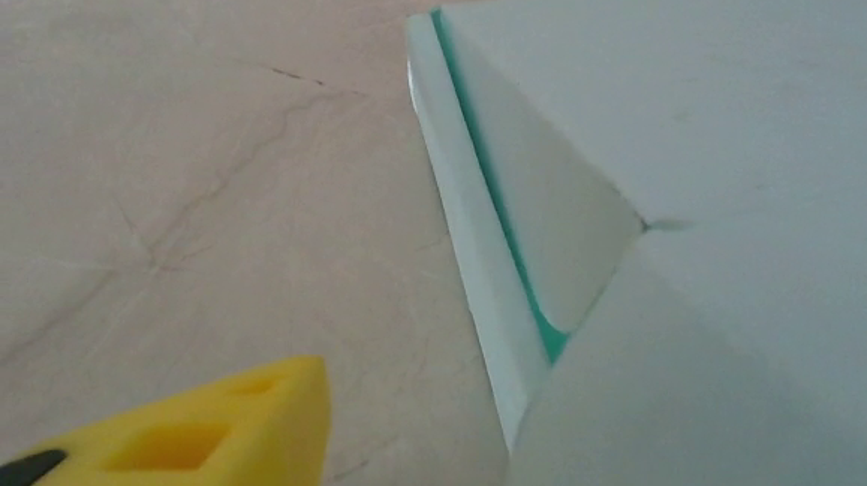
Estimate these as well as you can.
The gripper-frame move from the fingertips to the box at x=719, y=193 is 0.031 meters right, 0.036 meters up and 0.002 meters back.
